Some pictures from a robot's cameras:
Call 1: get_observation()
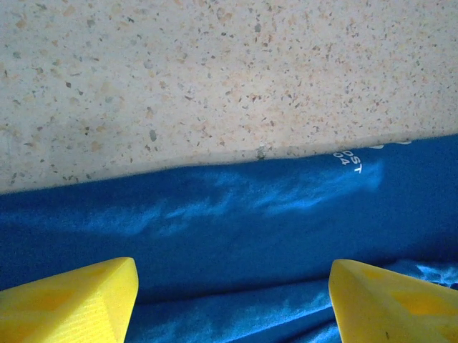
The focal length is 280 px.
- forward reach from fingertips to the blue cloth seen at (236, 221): 5.8 cm
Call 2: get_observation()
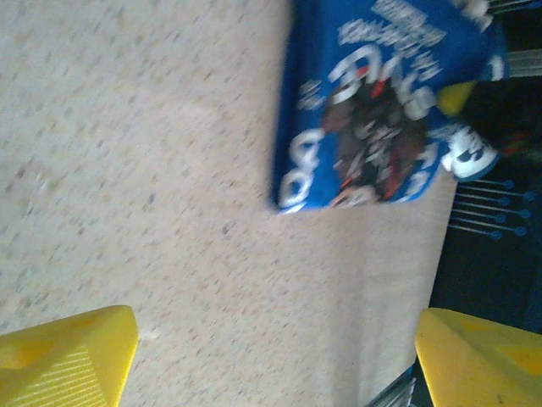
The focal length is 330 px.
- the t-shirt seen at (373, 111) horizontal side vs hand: right
